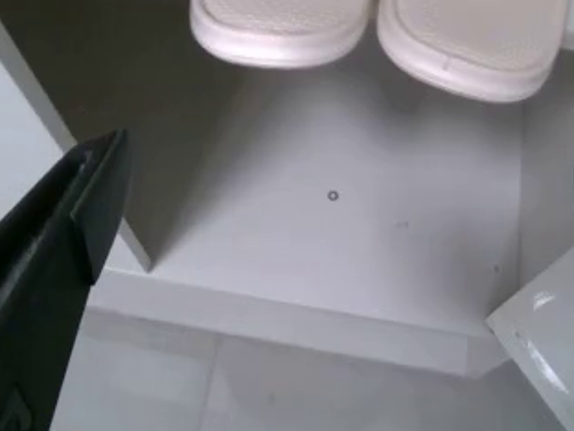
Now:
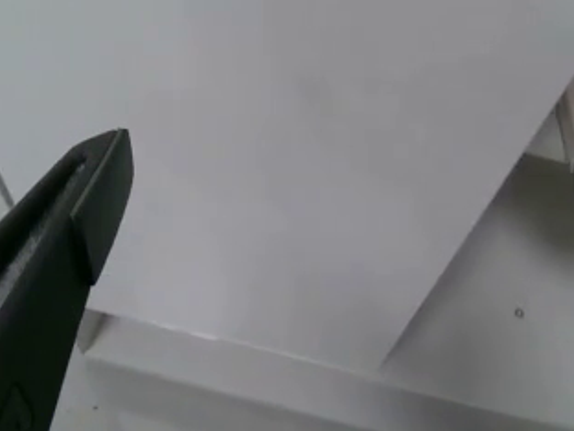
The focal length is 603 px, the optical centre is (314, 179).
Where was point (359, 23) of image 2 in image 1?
out of view
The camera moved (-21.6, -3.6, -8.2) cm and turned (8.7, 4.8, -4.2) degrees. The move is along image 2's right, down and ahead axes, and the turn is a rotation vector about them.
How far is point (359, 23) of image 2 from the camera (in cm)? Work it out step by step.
Same point in image 1: out of view, so can't triangulate
Depth by eye ≈ 20.1 cm
